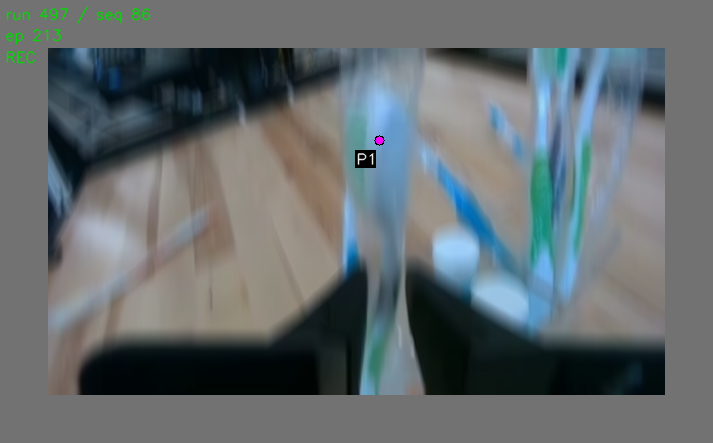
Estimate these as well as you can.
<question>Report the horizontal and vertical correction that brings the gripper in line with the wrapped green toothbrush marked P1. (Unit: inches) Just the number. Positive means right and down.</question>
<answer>(-0.2, -1.8)</answer>
